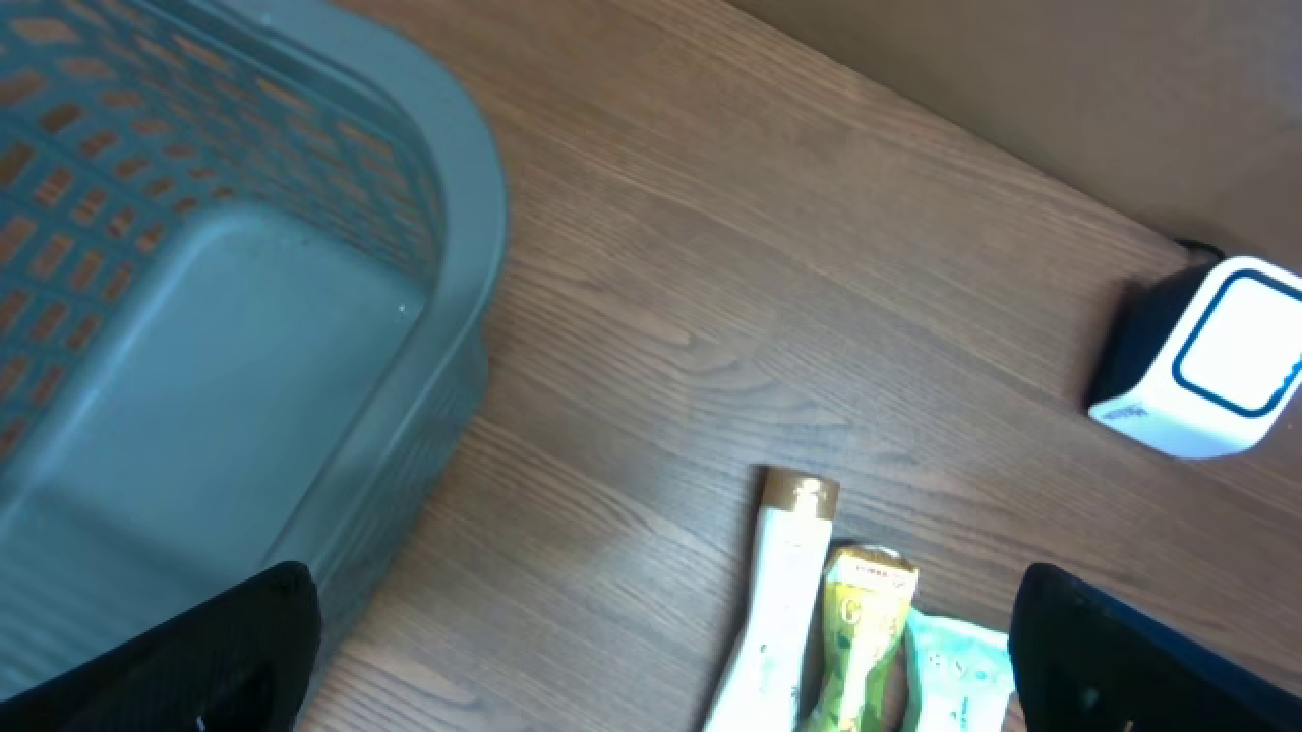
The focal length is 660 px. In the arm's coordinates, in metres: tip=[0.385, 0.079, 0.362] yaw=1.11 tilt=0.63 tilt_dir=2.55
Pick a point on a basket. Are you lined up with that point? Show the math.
Basket: at (247, 301)
Where the gripper would land if lowered vertically: (598, 505)
Gap right in the picture ≈ -0.236 m
Gap up in the picture ≈ 0.131 m
Picture right, in the arm's axes = (cos(yaw), sin(yaw)) = (cos(1.11), sin(1.11)) = (0.445, 0.896)
Picture up, in the arm's axes = (-sin(yaw), cos(yaw)) = (-0.896, 0.445)
Move = gap right · picture right + gap up · picture up = -0.236 · (0.445, 0.896) + 0.131 · (-0.896, 0.445) = (-0.222, -0.153) m
Target = tip + move = (0.385, 0.079) + (-0.222, -0.153) = (0.163, -0.074) m
Length of the move = √((-0.222)² + (-0.153)²) = 0.270 m
Lined up (within 0.02 m)? 0.270 ≥ 0.02, so no
